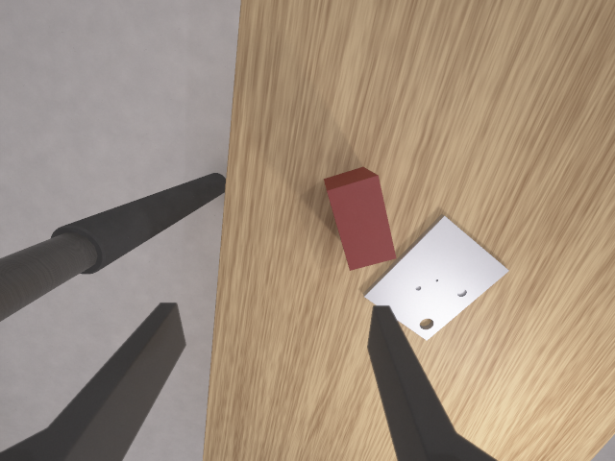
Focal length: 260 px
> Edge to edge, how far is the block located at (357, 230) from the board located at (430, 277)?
About 0.057 metres.
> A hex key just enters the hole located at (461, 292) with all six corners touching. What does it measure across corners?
About 0.016 metres.
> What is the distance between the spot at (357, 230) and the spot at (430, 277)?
About 0.204 metres.
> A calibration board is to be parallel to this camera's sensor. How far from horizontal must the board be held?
About 20 deg.
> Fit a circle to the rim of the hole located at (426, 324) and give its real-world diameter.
About 0.026 metres.
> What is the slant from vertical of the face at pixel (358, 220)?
About 90 deg.
